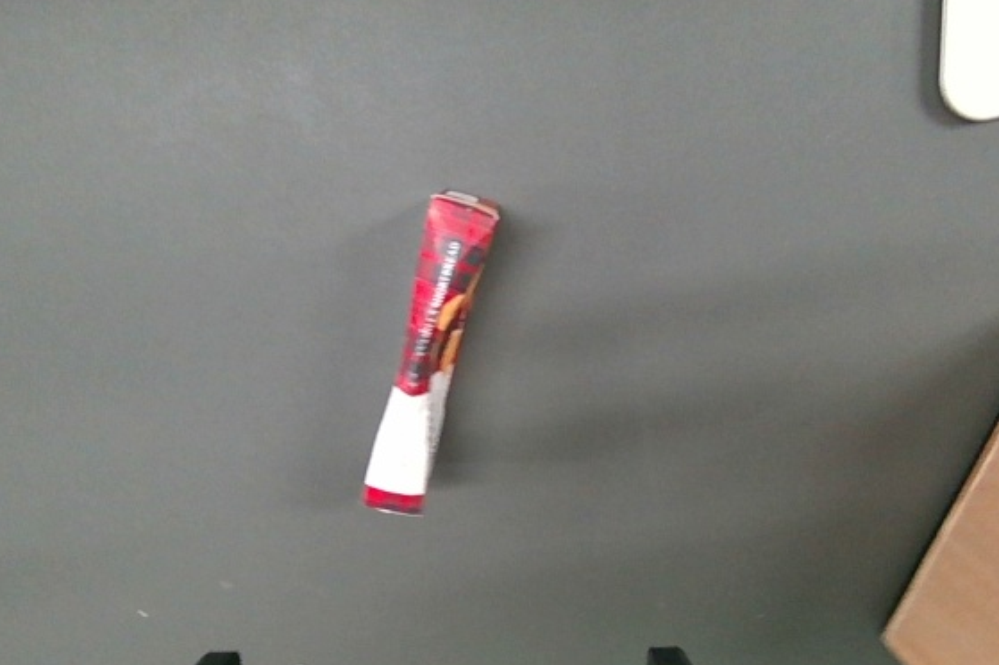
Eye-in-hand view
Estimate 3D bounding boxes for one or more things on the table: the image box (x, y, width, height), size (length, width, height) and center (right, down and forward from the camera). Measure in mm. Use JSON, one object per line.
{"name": "red and white packet", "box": [363, 191, 137, 324], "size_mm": [208, 41, 107], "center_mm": [-49, 10, 485]}

